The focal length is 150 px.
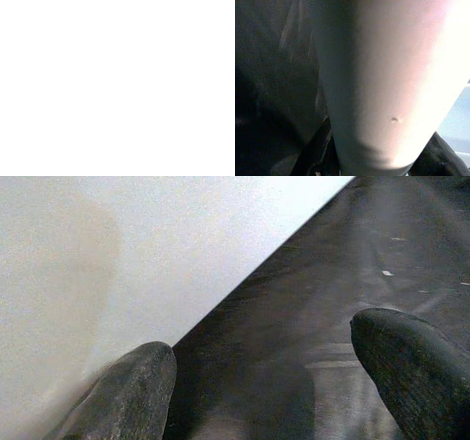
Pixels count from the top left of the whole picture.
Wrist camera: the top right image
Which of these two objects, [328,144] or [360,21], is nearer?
[360,21]

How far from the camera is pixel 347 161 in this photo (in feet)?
0.213

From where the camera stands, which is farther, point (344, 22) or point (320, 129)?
point (320, 129)

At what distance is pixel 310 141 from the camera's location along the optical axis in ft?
0.218

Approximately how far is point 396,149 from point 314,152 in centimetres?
3.4

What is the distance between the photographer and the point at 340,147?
0.063 m

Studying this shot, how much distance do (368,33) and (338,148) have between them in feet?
0.162

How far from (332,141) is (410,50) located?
0.050m

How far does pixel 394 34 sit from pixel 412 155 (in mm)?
49

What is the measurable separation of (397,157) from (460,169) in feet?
0.075

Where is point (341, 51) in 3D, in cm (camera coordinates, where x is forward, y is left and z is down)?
(4.3, 0.4, -1.0)

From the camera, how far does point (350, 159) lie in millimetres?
63

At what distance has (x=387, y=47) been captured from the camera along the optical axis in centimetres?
4.0

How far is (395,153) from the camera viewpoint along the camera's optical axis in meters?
0.056

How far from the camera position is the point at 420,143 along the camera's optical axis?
58 millimetres

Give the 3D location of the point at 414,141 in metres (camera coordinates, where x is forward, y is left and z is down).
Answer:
(0.055, -0.023, 0.020)

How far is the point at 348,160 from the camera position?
0.064 metres

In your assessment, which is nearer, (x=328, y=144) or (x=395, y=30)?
(x=395, y=30)

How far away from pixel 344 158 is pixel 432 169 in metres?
0.036

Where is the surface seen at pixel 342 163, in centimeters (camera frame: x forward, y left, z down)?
(7.0, 0.6, 3.5)

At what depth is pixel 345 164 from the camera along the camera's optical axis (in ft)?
0.221
